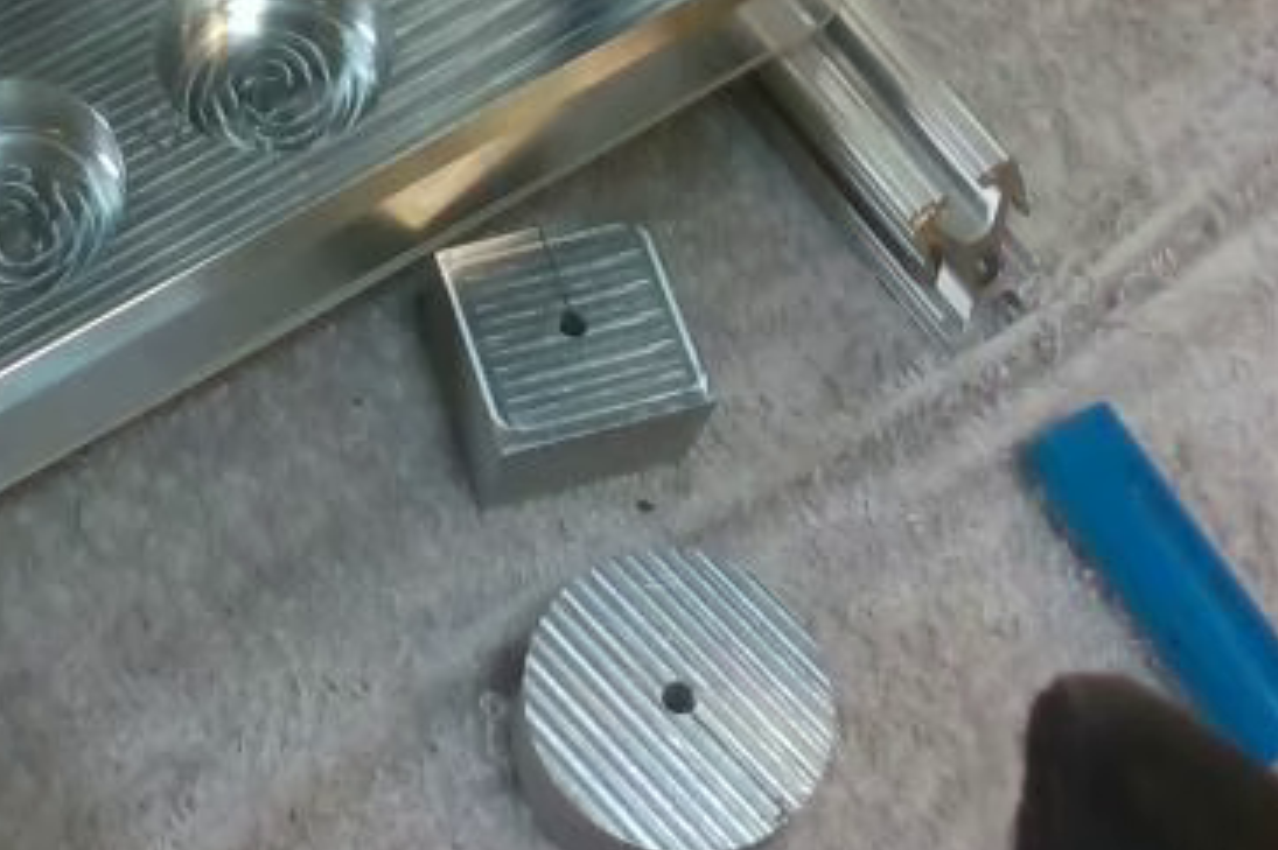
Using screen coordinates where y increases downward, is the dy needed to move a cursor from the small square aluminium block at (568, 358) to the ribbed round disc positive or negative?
positive
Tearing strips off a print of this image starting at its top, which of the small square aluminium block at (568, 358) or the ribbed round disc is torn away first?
the small square aluminium block
